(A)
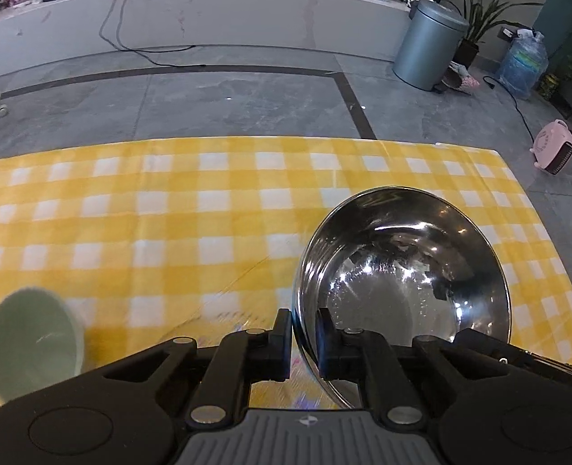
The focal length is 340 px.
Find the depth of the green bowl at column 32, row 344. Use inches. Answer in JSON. {"result_in": 8.1}
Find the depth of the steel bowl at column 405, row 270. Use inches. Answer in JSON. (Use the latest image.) {"result_in": 7.6}
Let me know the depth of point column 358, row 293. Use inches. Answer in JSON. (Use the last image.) {"result_in": 7.2}
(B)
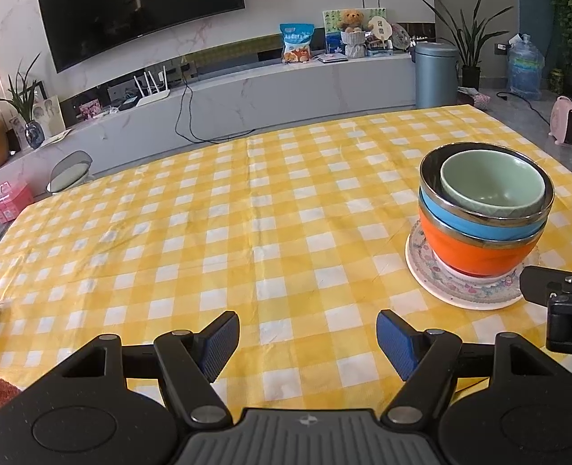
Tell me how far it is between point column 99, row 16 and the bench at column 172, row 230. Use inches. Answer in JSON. {"result_in": 72.1}
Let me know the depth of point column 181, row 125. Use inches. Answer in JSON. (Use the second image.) {"result_in": 69.2}
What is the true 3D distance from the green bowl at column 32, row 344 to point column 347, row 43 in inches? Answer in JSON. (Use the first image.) {"result_in": 63.2}
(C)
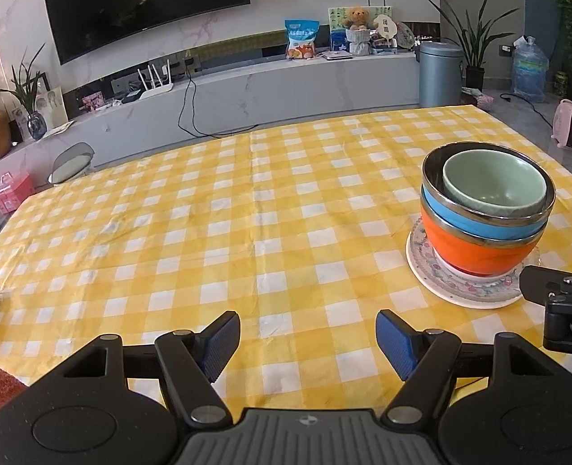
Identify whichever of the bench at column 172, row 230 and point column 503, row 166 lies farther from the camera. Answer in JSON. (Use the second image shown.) {"result": "bench at column 172, row 230"}
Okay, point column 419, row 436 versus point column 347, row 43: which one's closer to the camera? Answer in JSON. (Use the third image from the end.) {"result": "point column 419, row 436"}
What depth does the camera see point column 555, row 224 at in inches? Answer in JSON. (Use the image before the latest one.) {"result_in": 13.5}
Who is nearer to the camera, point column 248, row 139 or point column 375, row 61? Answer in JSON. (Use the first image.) {"result": "point column 248, row 139"}
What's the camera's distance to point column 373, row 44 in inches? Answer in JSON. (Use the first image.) {"result_in": 54.8}
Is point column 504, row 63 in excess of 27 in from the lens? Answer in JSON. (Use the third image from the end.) {"result": true}
